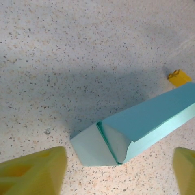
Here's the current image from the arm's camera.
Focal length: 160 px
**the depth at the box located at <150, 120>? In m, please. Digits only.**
0.135

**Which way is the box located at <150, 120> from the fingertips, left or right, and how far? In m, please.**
right by 0.026

